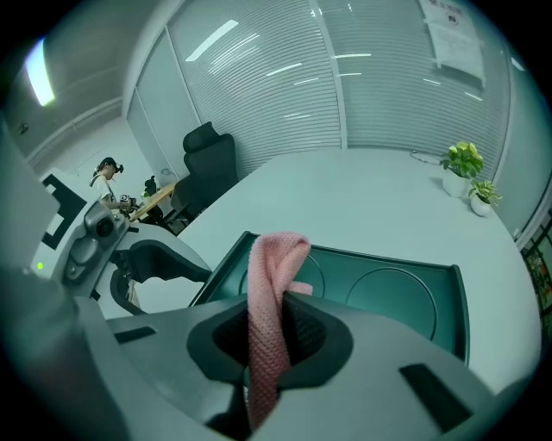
[request] Depth to the pink cloth @ (276, 257), please. In mm, please. Reply in plain English.
[reply] Roughly 99 mm from the viewpoint.
[request] Find the depth of point (225, 204). In mm, please. Reply in plain English.
[reply] It's 420 mm away.
[request] In terms of distance from the camera, by what margin does point (299, 157) exceed point (172, 294), in mm? Reply in plain English.
[reply] Approximately 448 mm.
[request] Along the viewing direction, how far away is point (228, 278), in mm? Reply in plain English.
[reply] It's roughly 129 mm from the lens.
[request] Nearer to camera: point (224, 302), or point (365, 133)? Reply in plain English.
[reply] Point (224, 302), by the look of it.
[request] What's the range from the camera to point (388, 190), in mm? Reply in plain English.
[reply] It's 264 mm away.
[request] Length of the straight line joining point (228, 278) and the pink cloth @ (276, 257), in mm? Reply in plain English.
[reply] Best guess: 67 mm.
